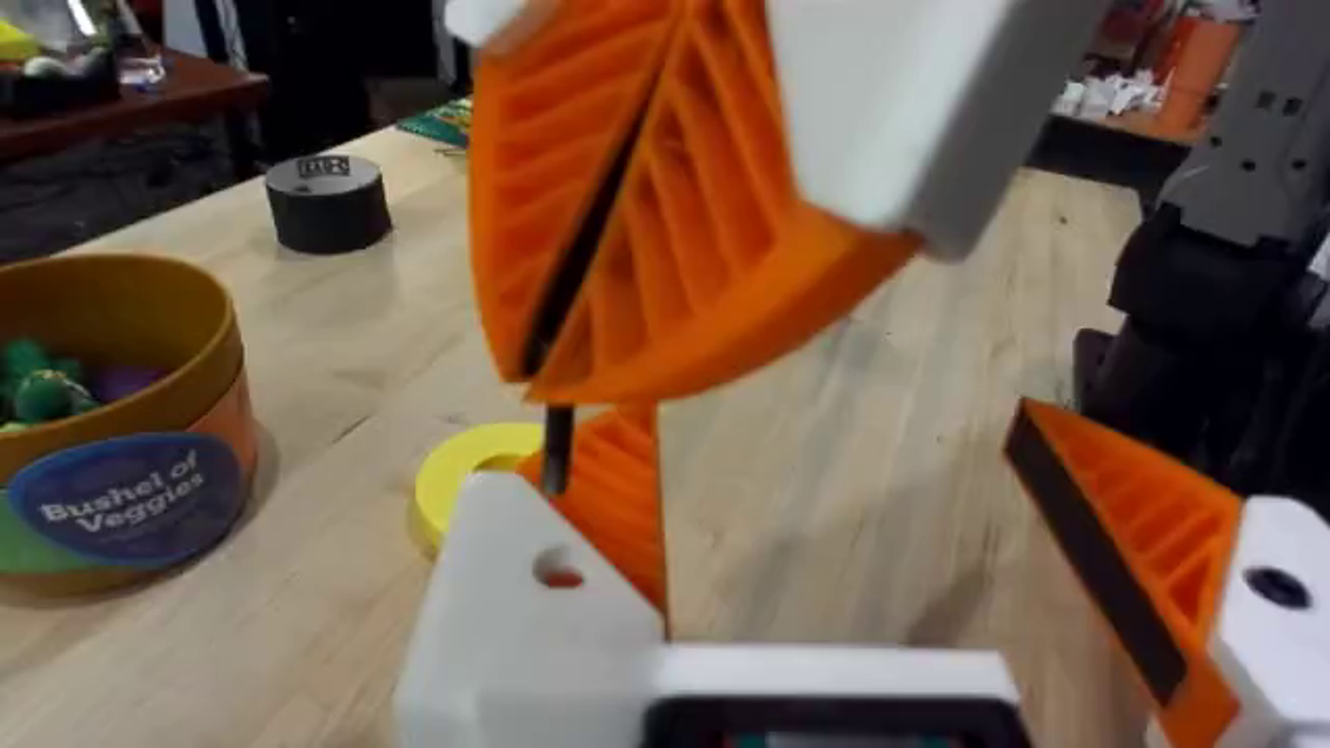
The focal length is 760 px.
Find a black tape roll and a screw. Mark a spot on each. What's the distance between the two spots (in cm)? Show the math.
Black tape roll: at (329, 202), depth ≈ 56.3 cm
Screw: at (555, 441), depth ≈ 12.3 cm
Offset in the image plane ≈ 26.9 cm
Depth offset = 56.3 - 12.3 = 44.0 cm
Total distance = √(offset in the image plane² + depth offset²) = √(26.9² + 44.0²) = 51.6 cm
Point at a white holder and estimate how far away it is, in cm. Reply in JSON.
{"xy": [528, 611], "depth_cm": 9.9}
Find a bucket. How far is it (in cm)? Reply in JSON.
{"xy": [125, 424], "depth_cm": 27.8}
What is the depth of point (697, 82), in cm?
12.2
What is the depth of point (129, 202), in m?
2.567
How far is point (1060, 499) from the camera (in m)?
0.156
